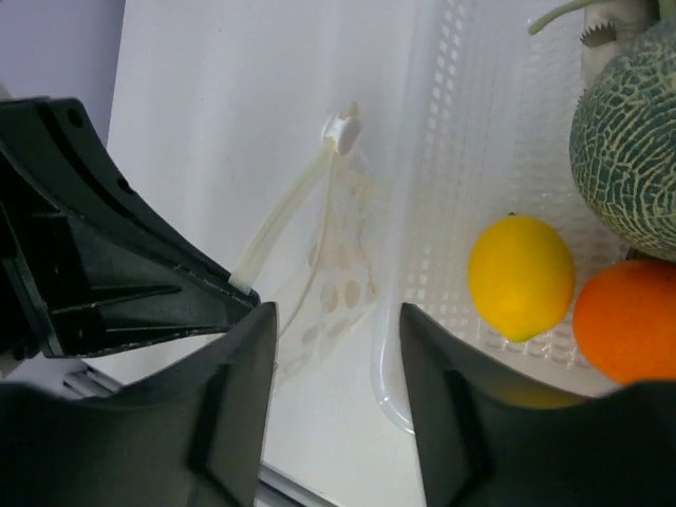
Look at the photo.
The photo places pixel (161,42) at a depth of 62.4 cm.
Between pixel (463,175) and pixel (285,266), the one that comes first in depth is pixel (463,175).
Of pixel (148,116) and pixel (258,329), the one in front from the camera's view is pixel (258,329).
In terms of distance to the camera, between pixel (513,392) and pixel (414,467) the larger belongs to pixel (414,467).
